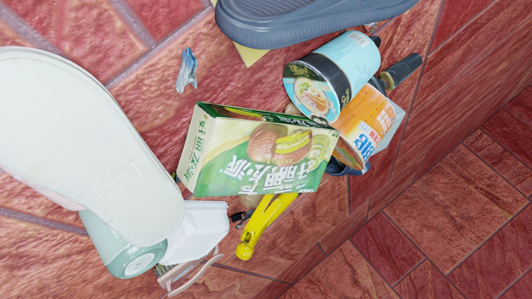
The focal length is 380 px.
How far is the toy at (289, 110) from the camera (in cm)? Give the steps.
Opposite edges: (297, 108), (246, 207)
True span parallel to the image plane ≈ 20.3 cm
Span in the image = √((297 − 246)² + (207 − 108)²) = 111 px
Distance from the camera = focal length × true span ÷ span in the image = 380 × 20.3 ÷ 111 = 69.5 cm
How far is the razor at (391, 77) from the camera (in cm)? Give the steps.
Opposite edges: (376, 89), (417, 52)
True span parallel to the image plane ≈ 11.6 cm
Span in the image = √((417 − 376)² + (89 − 52)²) = 55 px
Distance from the camera = focal length × true span ÷ span in the image = 380 × 11.6 ÷ 55 = 80.1 cm
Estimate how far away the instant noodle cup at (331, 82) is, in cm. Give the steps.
Opposite edges: (378, 36), (310, 119)
True span parallel to the image plane ≈ 16.0 cm
Span in the image = √((378 − 310)² + (119 − 36)²) = 107 px
Distance from the camera = focal length × true span ÷ span in the image = 380 × 16.0 ÷ 107 = 56.8 cm
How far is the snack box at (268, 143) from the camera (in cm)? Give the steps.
Opposite edges: (183, 146), (326, 167)
True span parallel to the image plane ≈ 21.4 cm
Span in the image = √((326 − 183)² + (167 − 146)²) = 145 px
Distance from the camera = focal length × true span ÷ span in the image = 380 × 21.4 ÷ 145 = 56.1 cm
